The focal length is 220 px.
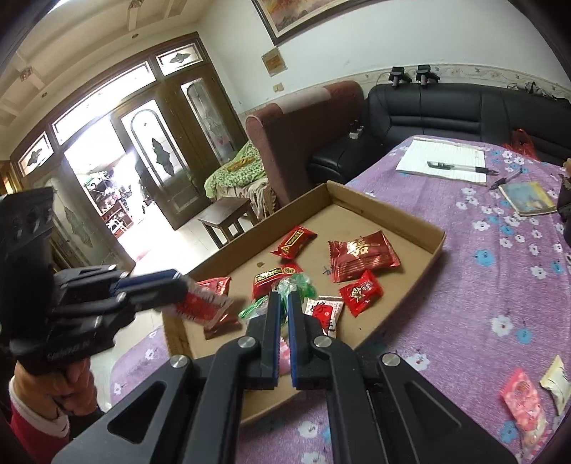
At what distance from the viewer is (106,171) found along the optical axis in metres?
2.704

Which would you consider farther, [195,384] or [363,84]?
[363,84]

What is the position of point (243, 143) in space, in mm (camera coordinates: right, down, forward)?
(-628, -1482, 3096)

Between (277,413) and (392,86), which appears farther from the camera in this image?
(392,86)

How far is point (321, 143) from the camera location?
4.283 ft

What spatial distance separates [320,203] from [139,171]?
284.2 cm

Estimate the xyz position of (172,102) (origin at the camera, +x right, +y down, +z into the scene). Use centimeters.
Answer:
(-149.4, -183.7, 222.0)

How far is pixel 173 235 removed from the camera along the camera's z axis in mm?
2635

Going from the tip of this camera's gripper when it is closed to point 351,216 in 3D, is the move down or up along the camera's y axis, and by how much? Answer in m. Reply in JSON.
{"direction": "up", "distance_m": 0.071}

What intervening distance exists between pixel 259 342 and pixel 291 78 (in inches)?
96.05

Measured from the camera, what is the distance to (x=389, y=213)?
0.809 feet

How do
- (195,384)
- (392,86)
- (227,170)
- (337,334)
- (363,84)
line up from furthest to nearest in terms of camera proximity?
1. (227,170)
2. (363,84)
3. (392,86)
4. (337,334)
5. (195,384)

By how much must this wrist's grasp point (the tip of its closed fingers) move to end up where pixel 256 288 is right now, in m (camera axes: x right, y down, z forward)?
(-0.033, 0.018, 0.115)

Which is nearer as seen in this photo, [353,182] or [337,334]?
[337,334]

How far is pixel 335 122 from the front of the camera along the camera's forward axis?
1.309m

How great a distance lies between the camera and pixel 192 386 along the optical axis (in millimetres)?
62

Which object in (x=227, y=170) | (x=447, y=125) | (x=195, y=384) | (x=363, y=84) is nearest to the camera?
(x=195, y=384)

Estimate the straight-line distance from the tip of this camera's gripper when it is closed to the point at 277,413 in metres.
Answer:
0.118

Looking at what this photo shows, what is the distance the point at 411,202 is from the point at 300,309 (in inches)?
11.04

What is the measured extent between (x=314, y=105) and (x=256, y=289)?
1319mm

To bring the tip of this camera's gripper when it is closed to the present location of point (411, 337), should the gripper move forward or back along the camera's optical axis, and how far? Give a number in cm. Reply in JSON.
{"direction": "forward", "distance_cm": 3.0}

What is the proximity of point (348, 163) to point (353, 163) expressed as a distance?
0.040 m

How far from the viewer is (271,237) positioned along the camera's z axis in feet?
1.051

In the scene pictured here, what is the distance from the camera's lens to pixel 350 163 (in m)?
1.143

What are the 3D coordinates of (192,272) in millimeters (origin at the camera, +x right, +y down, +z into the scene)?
(-126, 44, 280)

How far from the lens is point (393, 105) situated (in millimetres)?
1079

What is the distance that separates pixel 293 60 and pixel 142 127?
1997mm
